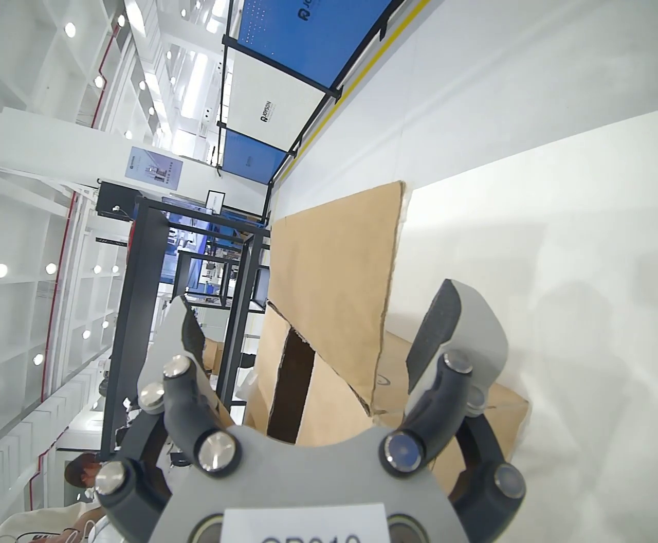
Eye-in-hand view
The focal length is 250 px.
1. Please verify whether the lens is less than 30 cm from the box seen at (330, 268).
Yes.
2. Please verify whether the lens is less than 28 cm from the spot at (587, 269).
Yes.
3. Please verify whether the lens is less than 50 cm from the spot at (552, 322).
Yes.
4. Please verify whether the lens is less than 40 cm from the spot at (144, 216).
No.
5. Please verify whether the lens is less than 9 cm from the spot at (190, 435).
Yes.
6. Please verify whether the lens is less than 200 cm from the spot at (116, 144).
No.
